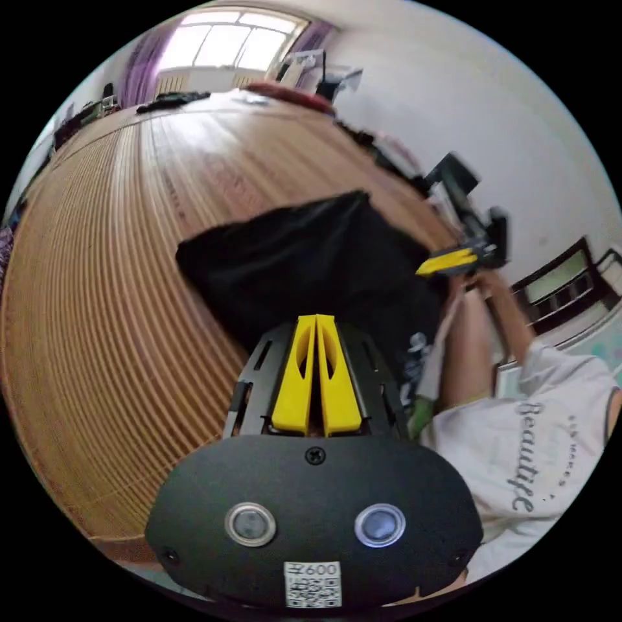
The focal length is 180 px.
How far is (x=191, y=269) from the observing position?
0.293 m
